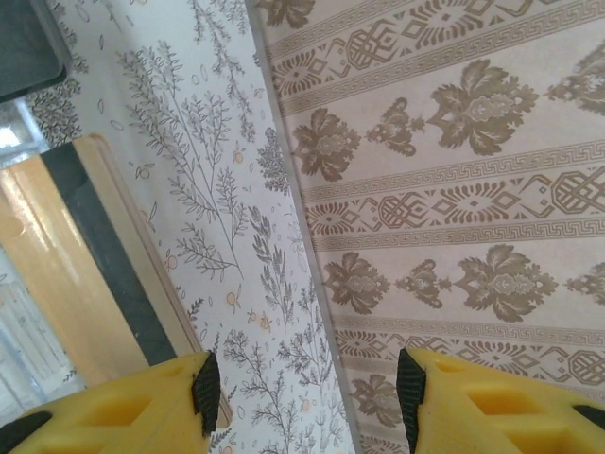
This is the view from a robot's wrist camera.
the surface at [232, 208] compared to the surface at [408, 219], nearer: surface at [232, 208]
the surface at [253, 74] distance from lens (mm): 309
the surface at [188, 23] observed depth (mm): 256
depth at the surface at [161, 15] (mm): 238
